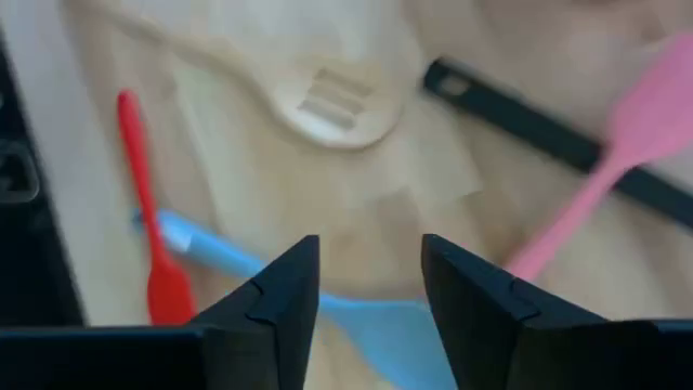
Viewed through the wrist-mounted camera, the pink spatula at 651,122 is displaced vertically from the gripper's boresight by twenty-seven millimetres up.
Aligning the claw with the blue spatula at 388,326 in the end effector's frame takes sixteen millimetres to the right and ninety-nine millimetres down.
To line the gripper up with the pink spatula at 651,122, it needs to move one hundred forty-eight millimetres to the right.
